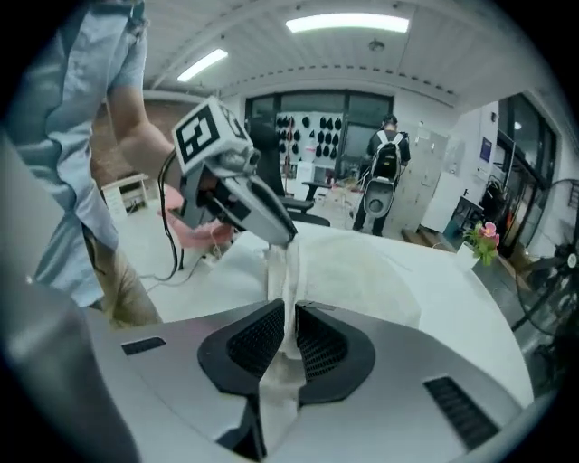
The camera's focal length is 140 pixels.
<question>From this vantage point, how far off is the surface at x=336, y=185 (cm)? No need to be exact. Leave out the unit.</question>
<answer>258</answer>
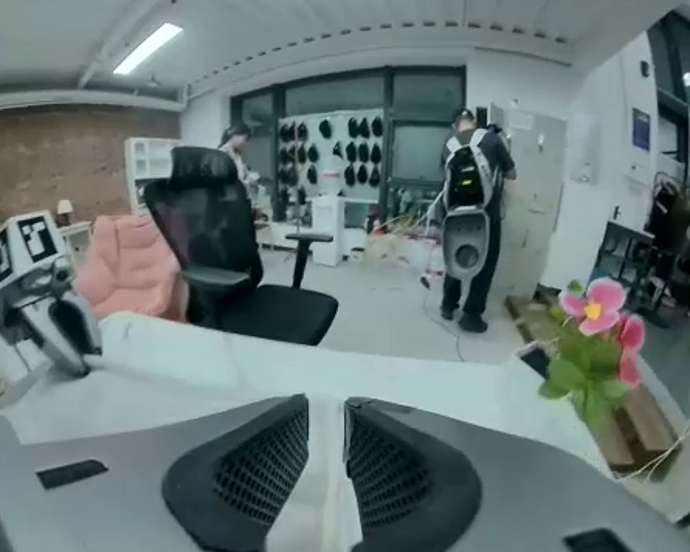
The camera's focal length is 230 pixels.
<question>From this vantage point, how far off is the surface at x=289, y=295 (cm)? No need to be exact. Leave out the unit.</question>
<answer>110</answer>
